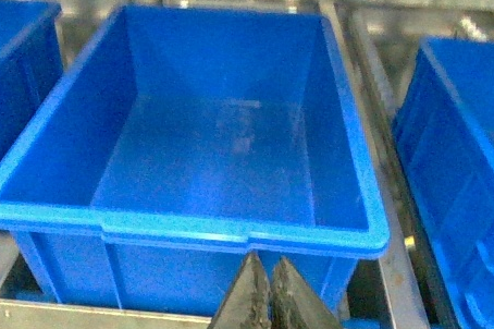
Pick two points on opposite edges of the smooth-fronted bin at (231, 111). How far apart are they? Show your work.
True size ≈ 34.5 cm
Opposite edges: (11, 151), (372, 170)
Apparent size = √((372 − 11)² + (170 − 151)²) = 361 px
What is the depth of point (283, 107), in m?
0.82
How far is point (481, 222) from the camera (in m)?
0.43
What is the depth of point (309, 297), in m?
0.08
